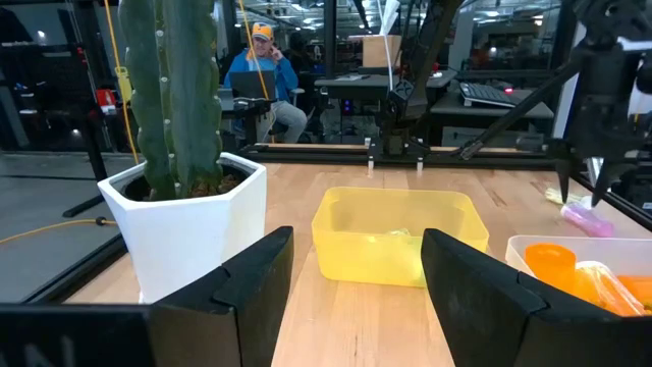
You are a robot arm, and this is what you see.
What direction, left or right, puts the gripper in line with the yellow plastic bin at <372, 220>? Right.
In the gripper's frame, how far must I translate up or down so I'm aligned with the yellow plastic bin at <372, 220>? Down by 6.0 inches.
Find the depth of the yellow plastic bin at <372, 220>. 18.7 inches.
